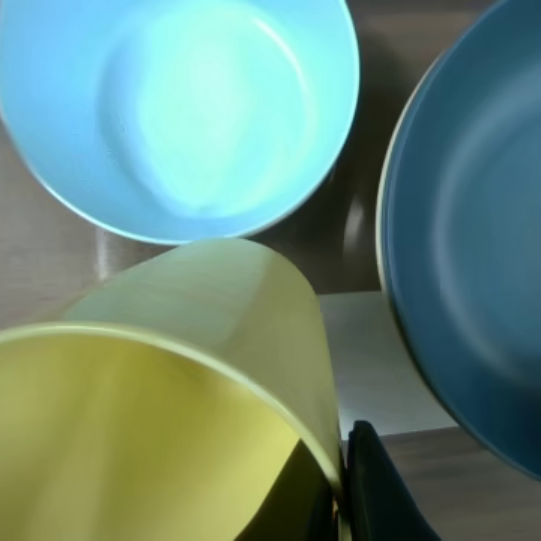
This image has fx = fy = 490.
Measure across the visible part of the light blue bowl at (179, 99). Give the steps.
Real span ≈ 11.2 cm
Edges: (5, 121), (350, 121)
Apparent span = 350 - 5 = 345 px
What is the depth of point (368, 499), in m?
0.063
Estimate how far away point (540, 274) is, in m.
0.217
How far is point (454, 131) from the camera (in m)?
0.196
